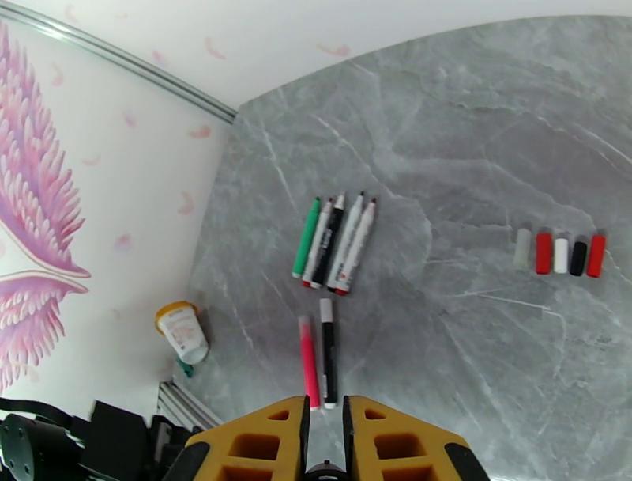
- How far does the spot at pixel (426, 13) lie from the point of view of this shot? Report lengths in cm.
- 40.2cm
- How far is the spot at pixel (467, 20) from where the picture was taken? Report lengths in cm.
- 38.8cm
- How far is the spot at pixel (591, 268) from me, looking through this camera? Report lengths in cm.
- 23.1cm
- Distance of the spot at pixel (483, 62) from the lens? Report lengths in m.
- 0.371m
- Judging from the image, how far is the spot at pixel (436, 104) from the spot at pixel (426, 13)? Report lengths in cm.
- 16.7cm
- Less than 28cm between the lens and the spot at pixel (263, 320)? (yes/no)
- no
